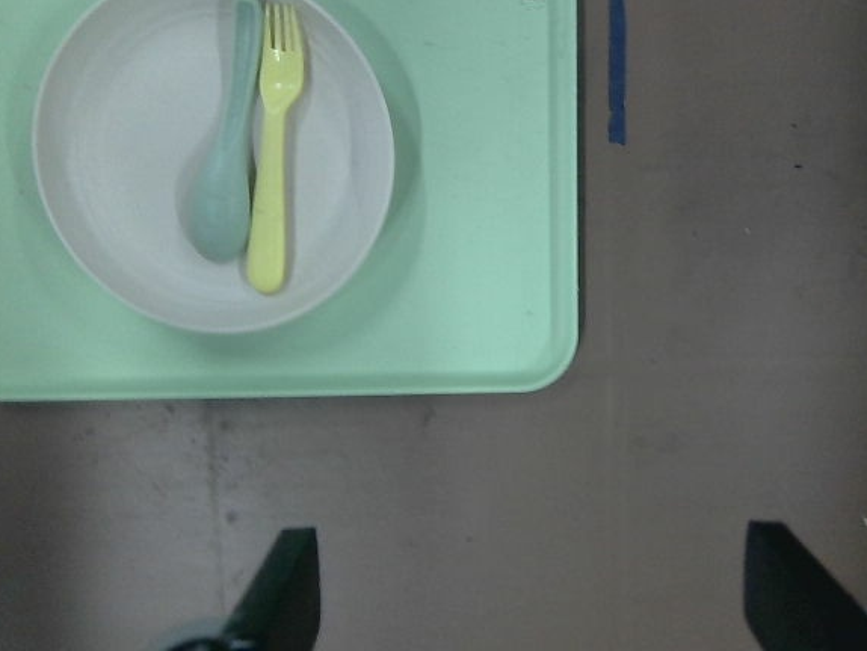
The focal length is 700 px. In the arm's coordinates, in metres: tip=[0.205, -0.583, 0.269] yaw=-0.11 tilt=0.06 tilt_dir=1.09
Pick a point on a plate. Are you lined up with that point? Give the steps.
Plate: pixel (129, 103)
Spot straight below the gripper: (490, 363)
Gap right in the picture ≈ -0.205 m
Gap up in the picture ≈ 0.158 m
Picture right, in the arm's axes = (cos(yaw), sin(yaw)) = (cos(-0.11), sin(-0.11)) = (0.994, -0.110)
Picture up, in the arm's axes = (-sin(yaw), cos(yaw)) = (0.110, 0.994)
Move = gap right × picture right + gap up × picture up = -0.205 × (0.994, -0.110) + 0.158 × (0.110, 0.994) = (-0.186, 0.180) m
Target = tip + move = (0.205, -0.583) + (-0.186, 0.180) = (0.019, -0.403) m
Length of the move = √((-0.186)² + 0.180²) = 0.259 m
Lined up (within 0.02 m)? 0.259 ≥ 0.02, so no
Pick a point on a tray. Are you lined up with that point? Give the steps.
Tray: pixel (461, 12)
Spot straight below the gripper: (490, 363)
Gap right in the picture ≈ -0.013 m
Gap up in the picture ≈ 0.206 m
Picture right, in the arm's axes = (cos(yaw), sin(yaw)) = (cos(-0.11), sin(-0.11)) = (0.994, -0.110)
Picture up, in the arm's axes = (-sin(yaw), cos(yaw)) = (0.110, 0.994)
Move = gap right × picture right + gap up × picture up = -0.013 × (0.994, -0.110) + 0.206 × (0.110, 0.994) = (0.010, 0.206) m
Target = tip + move = (0.205, -0.583) + (0.010, 0.206) = (0.215, -0.377) m
Length of the move = √(0.010² + 0.206²) = 0.206 m
Lined up (within 0.02 m)? 0.206 ≥ 0.02, so no
